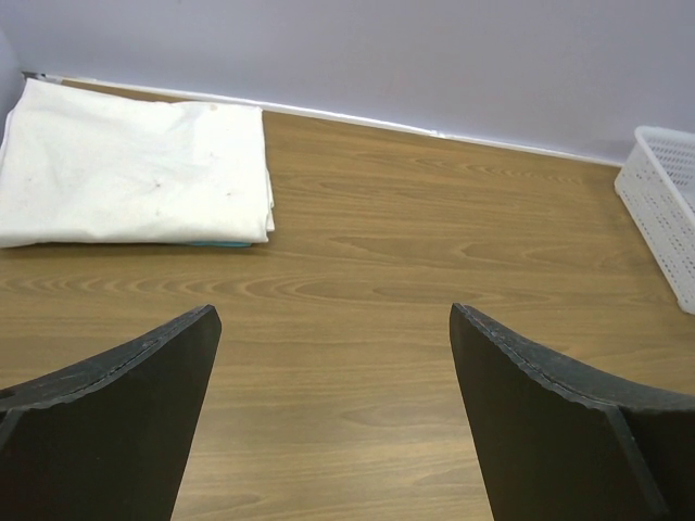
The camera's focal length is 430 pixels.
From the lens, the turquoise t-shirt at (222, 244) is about 48.7 centimetres away.
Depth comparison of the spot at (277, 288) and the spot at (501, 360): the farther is the spot at (277, 288).
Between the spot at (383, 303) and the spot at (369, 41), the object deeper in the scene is the spot at (369, 41).
